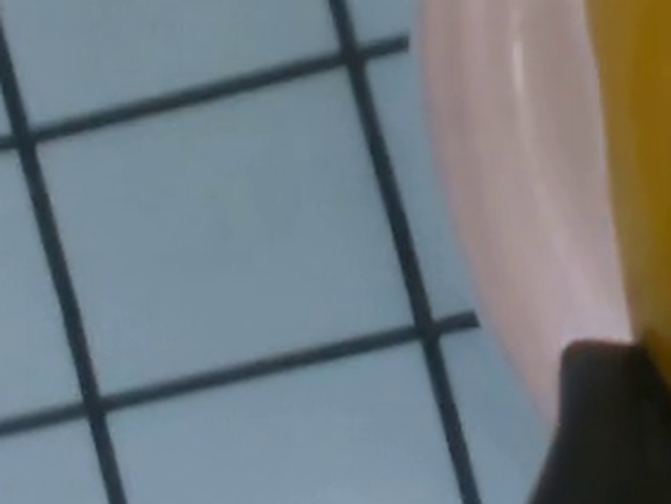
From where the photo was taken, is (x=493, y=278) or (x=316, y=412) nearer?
(x=493, y=278)

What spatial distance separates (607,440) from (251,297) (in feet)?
0.399

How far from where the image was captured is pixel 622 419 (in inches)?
3.76

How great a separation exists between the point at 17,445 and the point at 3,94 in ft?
0.168

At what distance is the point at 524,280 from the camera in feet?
0.620

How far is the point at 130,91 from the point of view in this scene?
213 millimetres

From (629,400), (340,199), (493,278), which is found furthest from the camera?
(340,199)

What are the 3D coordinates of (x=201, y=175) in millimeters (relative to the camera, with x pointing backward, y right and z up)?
(-211, -19, 11)

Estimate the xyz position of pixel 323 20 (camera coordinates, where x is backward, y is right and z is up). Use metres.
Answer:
(-0.207, -0.002, 0.033)

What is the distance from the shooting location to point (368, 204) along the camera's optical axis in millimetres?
206

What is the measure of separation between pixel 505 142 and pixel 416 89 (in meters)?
0.019

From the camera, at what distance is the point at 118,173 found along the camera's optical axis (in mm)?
214

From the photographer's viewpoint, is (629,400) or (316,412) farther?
(316,412)

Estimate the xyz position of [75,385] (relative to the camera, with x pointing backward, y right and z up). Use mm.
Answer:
(-216, -37, -19)

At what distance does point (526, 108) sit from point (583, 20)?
0.015 metres

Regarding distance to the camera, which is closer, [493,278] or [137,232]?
[493,278]

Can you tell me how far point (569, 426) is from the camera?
3.75 inches

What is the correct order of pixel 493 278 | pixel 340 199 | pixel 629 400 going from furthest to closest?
pixel 340 199 → pixel 493 278 → pixel 629 400

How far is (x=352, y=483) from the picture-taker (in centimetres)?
20.8

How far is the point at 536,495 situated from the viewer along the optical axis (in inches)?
3.39

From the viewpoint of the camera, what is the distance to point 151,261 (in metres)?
0.213

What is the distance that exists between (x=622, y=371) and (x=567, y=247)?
90 mm
